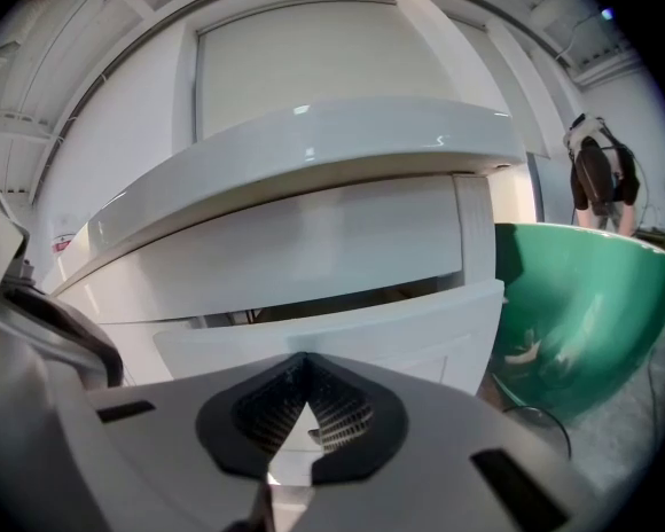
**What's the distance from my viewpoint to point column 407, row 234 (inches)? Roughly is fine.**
I'd say 5 in.

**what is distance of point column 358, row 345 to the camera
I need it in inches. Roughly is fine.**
I'd say 4 in.

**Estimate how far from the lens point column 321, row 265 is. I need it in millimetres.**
Depth: 134 mm.

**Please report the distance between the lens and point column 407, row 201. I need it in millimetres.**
Looks like 131 mm.

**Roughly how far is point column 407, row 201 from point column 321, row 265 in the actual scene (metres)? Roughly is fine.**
Just about 0.09 m.

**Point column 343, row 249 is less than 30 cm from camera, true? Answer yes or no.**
Yes.

